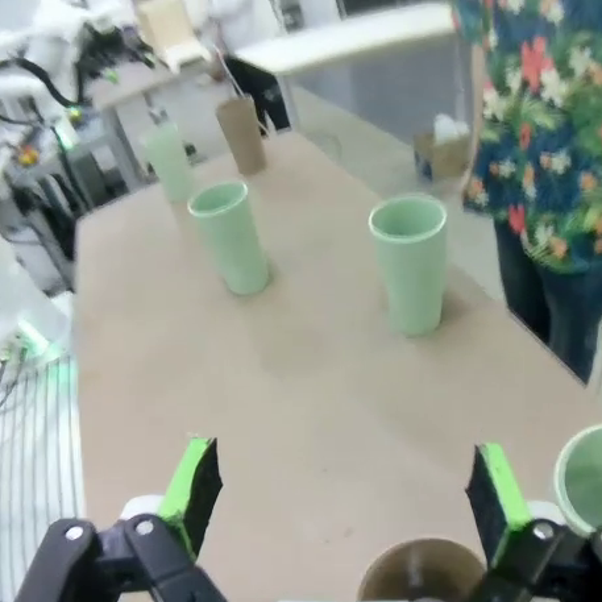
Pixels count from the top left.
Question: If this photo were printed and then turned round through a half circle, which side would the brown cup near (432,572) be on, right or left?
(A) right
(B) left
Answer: B

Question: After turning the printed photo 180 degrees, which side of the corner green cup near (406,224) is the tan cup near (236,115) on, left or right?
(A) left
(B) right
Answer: B

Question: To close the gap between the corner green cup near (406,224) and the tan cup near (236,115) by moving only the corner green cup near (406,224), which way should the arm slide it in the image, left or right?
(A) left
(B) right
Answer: A

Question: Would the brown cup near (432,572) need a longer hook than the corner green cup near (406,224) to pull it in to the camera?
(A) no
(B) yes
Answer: A

